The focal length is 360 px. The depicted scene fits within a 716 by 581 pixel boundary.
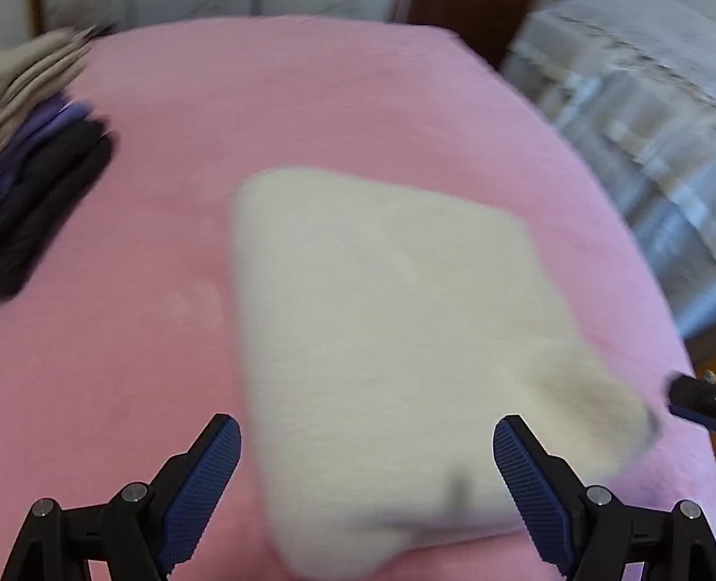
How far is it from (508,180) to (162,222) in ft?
1.52

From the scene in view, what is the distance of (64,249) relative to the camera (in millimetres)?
318

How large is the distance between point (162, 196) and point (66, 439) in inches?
11.51

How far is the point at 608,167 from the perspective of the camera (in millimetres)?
899

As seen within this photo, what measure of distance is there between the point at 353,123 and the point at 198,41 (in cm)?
65.3

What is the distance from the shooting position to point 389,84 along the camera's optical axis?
62.9 cm

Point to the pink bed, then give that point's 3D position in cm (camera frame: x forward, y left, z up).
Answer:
[72, 395], at (22.1, 24.0, -8.1)

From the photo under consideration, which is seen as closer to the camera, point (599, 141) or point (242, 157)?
point (242, 157)

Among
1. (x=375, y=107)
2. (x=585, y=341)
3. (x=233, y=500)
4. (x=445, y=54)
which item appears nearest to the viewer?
(x=233, y=500)

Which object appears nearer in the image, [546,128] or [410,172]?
[410,172]

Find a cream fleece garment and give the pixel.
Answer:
(393, 337)

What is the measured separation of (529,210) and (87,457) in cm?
56.5

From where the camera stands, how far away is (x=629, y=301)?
39.5cm

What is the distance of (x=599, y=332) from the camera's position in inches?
13.90

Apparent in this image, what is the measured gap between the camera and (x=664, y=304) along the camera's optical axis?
16.51 inches

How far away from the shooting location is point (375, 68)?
2.212 ft

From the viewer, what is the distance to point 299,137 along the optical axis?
0.47 metres

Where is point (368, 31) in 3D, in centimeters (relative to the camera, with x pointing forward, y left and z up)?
(87.4, -2.9, 78.2)

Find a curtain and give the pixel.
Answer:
(686, 161)

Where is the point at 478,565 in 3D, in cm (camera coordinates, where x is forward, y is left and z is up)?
(20.5, -9.3, -20.9)
